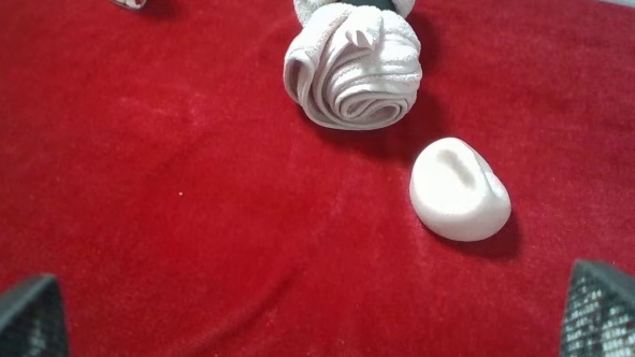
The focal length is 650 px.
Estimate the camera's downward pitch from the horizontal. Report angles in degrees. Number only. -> 52
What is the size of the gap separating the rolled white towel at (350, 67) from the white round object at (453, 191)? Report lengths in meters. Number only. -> 0.04
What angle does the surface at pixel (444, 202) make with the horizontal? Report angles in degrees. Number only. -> 34
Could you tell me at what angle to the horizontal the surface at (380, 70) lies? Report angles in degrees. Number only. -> 41
